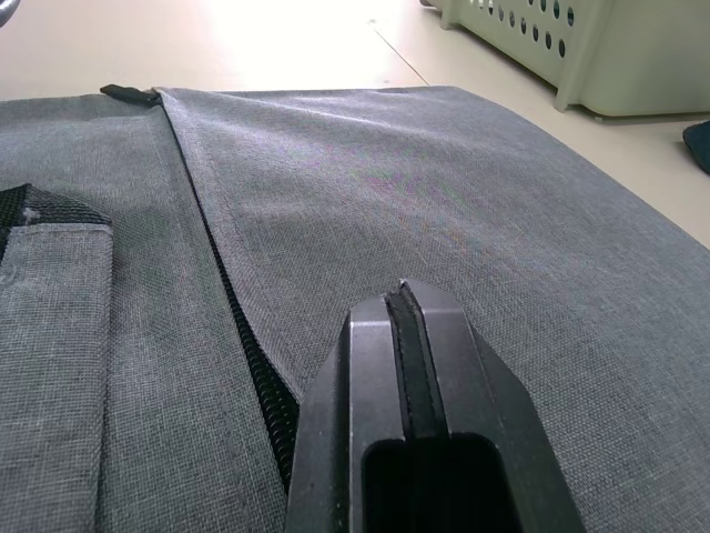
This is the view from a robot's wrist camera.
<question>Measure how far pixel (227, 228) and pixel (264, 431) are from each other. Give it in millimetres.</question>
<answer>~63 mm</answer>
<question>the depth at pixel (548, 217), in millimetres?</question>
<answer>~147 mm</answer>
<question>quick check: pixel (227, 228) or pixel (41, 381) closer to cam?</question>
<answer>pixel (41, 381)</answer>
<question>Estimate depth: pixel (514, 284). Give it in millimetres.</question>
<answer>~115 mm</answer>
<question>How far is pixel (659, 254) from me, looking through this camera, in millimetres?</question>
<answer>~138 mm</answer>
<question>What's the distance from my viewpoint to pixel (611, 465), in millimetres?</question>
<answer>~81 mm</answer>
